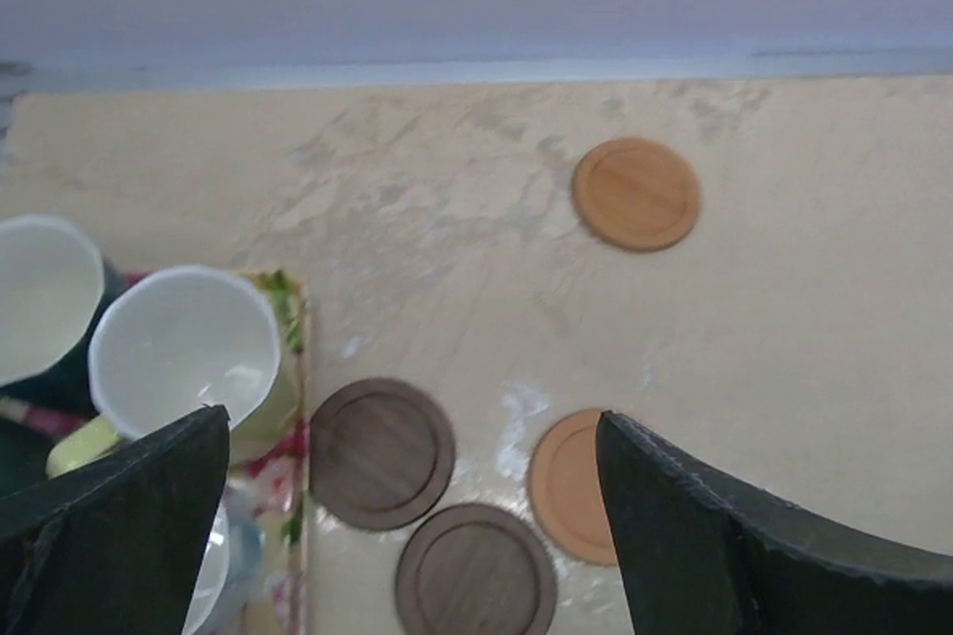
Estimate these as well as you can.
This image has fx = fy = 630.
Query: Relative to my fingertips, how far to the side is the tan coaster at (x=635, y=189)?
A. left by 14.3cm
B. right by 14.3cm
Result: B. right by 14.3cm
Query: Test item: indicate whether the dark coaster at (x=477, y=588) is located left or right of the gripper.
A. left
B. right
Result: B. right
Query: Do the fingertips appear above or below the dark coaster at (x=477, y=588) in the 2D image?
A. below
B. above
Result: B. above
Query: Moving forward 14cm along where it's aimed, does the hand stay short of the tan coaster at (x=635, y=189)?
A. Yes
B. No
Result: A. Yes
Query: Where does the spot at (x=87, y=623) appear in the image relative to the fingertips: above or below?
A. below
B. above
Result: A. below
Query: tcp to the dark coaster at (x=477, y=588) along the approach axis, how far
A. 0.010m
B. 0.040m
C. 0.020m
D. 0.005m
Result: B. 0.040m
